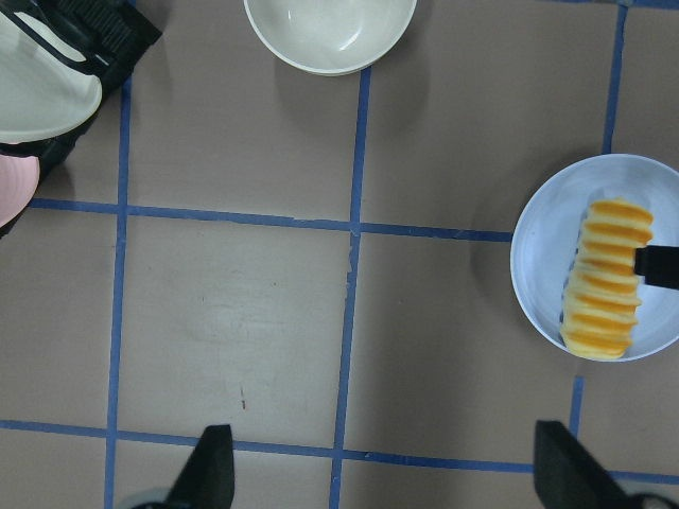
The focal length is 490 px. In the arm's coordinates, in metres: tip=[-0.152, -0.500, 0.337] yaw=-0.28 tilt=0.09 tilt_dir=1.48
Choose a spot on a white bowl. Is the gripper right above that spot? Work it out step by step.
White bowl: at (329, 37)
Where the gripper would land: (363, 303)
Gap right in the image: about -0.027 m
Gap up in the image: about 0.261 m
Image right, in the arm's axes = (cos(yaw), sin(yaw)) = (cos(-0.28), sin(-0.28)) = (0.961, -0.276)
Image up, in the arm's axes = (-sin(yaw), cos(yaw)) = (0.276, 0.961)
Move = gap right * image right + gap up * image up = -0.027 * (0.961, -0.276) + 0.261 * (0.276, 0.961) = (0.046, 0.258) m
Target = tip + move = (-0.152, -0.500) + (0.046, 0.258) = (-0.106, -0.242) m
Length of the move = sqrt(0.046^2 + 0.258^2) = 0.262 m
Lined up (within 0.02 m)? 0.262 >= 0.02, so no
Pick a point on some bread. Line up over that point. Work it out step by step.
Bread: at (602, 301)
Where the gripper would land: (363, 303)
Gap right in the image: about 0.218 m
Gap up in the image: about 0.002 m
Image right, in the arm's axes = (cos(yaw), sin(yaw)) = (cos(-0.28), sin(-0.28)) = (0.961, -0.276)
Image up, in the arm's axes = (-sin(yaw), cos(yaw)) = (0.276, 0.961)
Move = gap right * image right + gap up * image up = 0.218 * (0.961, -0.276) + 0.002 * (0.276, 0.961) = (0.210, -0.058) m
Target = tip + move = (-0.152, -0.500) + (0.210, -0.058) = (0.058, -0.558) m
Length of the move = sqrt(0.210^2 + (-0.058)^2) = 0.218 m
Lined up before the move (within 0.02 m)? 0.218 >= 0.02, so no
